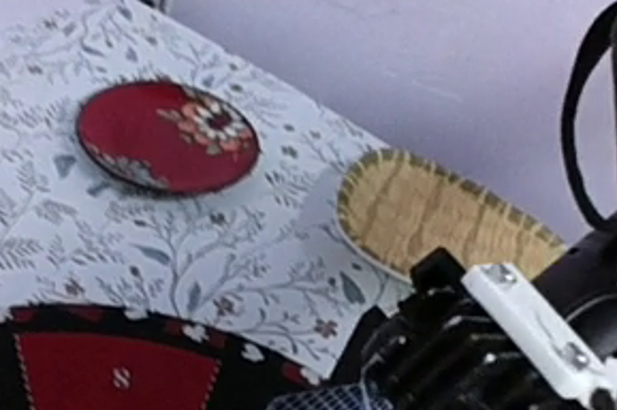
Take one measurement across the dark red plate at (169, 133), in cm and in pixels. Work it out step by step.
True size ≈ 15.6 cm
Edges: (80, 109), (253, 167)
Size in the image = sqrt((253 - 80)^2 + (167 - 109)^2) = 182 px
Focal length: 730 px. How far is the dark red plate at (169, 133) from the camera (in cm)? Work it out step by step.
Distance from the camera = focal length * true size / size in the image = 730 * 15.6 / 182 = 62.6 cm
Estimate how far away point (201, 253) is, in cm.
53.5
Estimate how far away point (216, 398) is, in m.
0.45
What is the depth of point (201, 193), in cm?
56.7
